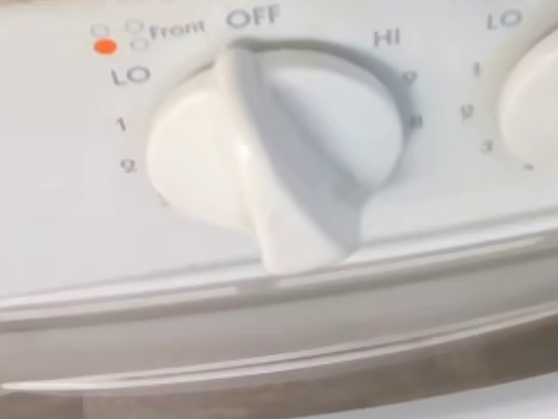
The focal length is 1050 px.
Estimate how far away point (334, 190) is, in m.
0.20
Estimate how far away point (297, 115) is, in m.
0.20
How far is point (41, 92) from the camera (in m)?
0.19
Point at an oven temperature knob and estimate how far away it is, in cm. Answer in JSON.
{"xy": [272, 145], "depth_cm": 18.9}
